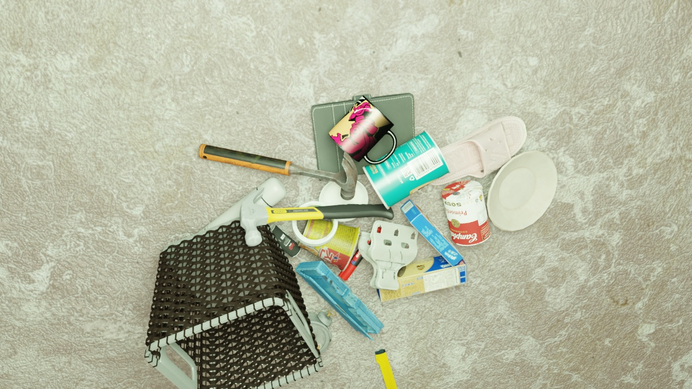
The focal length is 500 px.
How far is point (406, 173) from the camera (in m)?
0.94
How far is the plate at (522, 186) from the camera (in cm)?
109.3
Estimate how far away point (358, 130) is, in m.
0.91
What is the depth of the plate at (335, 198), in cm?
105.5
